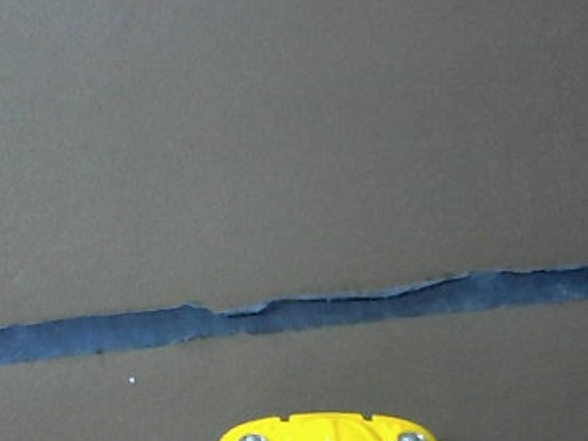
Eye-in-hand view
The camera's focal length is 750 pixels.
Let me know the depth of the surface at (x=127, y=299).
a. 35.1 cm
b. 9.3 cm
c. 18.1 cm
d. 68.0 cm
c.
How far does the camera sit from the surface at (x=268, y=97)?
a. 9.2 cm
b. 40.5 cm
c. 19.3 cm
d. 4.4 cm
c.
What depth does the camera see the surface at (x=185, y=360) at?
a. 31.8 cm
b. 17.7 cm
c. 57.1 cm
b.
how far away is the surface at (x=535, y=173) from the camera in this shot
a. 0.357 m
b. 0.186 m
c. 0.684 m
b.
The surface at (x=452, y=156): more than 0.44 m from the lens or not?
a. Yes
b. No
b.
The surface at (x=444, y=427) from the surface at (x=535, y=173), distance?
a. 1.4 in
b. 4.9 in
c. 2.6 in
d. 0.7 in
c.
